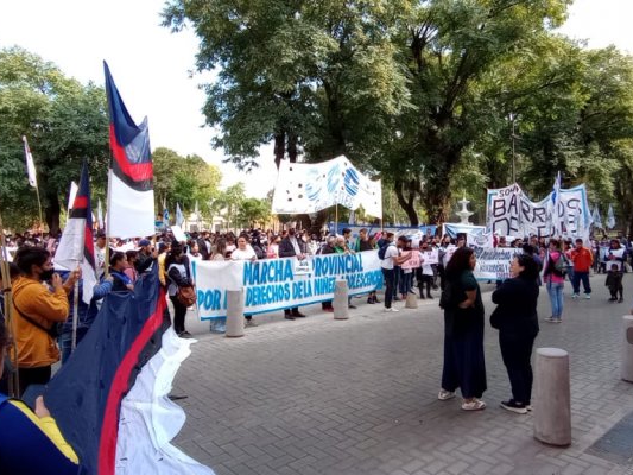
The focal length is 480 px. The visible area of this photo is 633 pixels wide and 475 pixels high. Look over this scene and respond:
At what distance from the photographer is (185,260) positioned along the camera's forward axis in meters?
8.99

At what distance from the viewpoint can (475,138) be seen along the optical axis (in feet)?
83.4

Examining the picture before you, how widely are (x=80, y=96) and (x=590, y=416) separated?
34.6m

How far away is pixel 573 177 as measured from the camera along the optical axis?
99.3 ft

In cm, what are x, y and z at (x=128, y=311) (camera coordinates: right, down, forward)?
(-179, 71, 461)

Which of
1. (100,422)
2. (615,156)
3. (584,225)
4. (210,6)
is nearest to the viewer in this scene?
(100,422)

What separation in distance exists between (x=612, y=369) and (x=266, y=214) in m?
68.1

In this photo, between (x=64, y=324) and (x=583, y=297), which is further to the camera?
(x=583, y=297)

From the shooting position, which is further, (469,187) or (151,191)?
(469,187)

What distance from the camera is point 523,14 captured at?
24.8 meters

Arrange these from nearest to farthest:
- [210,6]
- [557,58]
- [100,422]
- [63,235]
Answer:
1. [100,422]
2. [63,235]
3. [210,6]
4. [557,58]

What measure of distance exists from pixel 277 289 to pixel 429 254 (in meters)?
5.53

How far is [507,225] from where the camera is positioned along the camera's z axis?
48.1ft

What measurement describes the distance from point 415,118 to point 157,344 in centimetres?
2159

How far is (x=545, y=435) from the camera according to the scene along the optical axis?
182 inches

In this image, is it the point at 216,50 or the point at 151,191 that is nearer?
the point at 151,191

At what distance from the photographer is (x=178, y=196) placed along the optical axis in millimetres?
54628

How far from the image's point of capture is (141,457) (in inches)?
153

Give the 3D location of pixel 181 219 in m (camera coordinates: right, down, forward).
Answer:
(-7.53, -1.02, 26.94)

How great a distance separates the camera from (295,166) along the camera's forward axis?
11511 mm

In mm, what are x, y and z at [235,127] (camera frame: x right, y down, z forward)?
(-3627, -4933, 21726)

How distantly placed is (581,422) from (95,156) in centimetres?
3247

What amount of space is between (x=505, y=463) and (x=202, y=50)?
22.8 m
